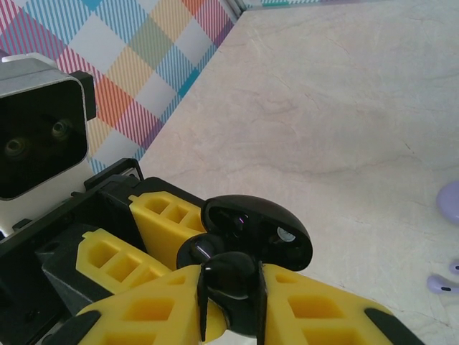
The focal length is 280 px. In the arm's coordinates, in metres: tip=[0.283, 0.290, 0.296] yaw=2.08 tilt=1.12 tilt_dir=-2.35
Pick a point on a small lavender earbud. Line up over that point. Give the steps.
Small lavender earbud: at (439, 284)
Going straight down, the gripper lands at: (230, 280)
Error right in the picture: about 0.077 m
Error up in the picture: about 0.039 m
Picture right, in the arm's axes = (cos(yaw), sin(yaw)) = (cos(2.08), sin(2.08)) = (-0.487, 0.873)
Picture up, in the arm's axes = (-sin(yaw), cos(yaw)) = (-0.873, -0.487)
Move = error right * picture right + error up * picture up = 0.077 * (-0.487, 0.873) + 0.039 * (-0.873, -0.487) = (-0.072, 0.048) m
New position = tip + move = (0.283, 0.290) + (-0.072, 0.048) = (0.211, 0.338) m
Distance to move = sqrt((-0.072)^2 + 0.048^2) = 0.087 m
Lined up before the move (within 0.02 m)? 0.087 >= 0.02, so no
